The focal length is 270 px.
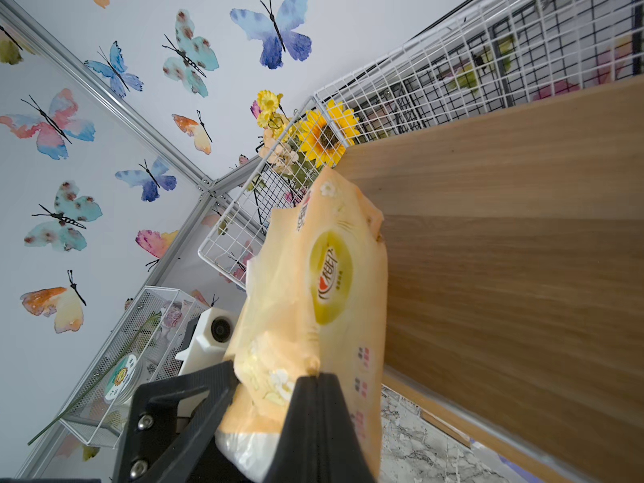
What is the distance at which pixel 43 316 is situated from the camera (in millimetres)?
518

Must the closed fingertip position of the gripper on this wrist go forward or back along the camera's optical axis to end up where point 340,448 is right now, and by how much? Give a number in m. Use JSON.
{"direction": "back", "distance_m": 0.033}

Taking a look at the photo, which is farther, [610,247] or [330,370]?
[610,247]

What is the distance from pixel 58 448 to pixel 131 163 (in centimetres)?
58.4

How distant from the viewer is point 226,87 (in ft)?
1.740

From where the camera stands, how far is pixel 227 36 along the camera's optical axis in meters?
0.453

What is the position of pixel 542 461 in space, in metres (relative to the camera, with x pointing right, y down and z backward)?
(0.075, 0.070, -0.096)

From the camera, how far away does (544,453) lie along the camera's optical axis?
96 mm

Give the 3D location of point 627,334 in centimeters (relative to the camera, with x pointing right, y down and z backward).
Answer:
(10.6, 3.0, -10.0)

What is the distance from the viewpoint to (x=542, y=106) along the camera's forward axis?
0.594 ft

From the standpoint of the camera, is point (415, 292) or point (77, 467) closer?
point (415, 292)

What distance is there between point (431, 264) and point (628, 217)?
8.0 centimetres

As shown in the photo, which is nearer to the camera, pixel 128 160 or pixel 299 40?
pixel 299 40

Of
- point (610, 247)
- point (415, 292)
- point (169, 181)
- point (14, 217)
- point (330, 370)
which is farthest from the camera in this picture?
point (169, 181)

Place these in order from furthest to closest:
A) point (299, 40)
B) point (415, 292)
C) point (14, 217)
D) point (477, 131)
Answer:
point (14, 217), point (299, 40), point (477, 131), point (415, 292)

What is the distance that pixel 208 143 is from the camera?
662 mm

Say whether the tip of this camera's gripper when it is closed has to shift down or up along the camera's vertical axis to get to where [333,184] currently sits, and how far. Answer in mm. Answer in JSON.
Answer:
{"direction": "up", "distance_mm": 76}

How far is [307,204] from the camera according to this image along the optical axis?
0.402 ft

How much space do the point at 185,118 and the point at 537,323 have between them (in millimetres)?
715

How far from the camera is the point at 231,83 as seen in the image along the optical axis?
0.519m

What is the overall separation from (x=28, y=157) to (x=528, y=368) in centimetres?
82.5

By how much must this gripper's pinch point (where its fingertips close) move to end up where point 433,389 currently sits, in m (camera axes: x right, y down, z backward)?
(0.054, 0.012, -0.030)

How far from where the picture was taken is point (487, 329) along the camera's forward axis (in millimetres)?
126

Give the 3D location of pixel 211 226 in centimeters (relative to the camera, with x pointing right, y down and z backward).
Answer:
(-33.5, -4.4, -79.3)

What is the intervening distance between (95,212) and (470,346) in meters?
0.764

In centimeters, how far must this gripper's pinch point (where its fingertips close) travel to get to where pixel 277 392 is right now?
1.2
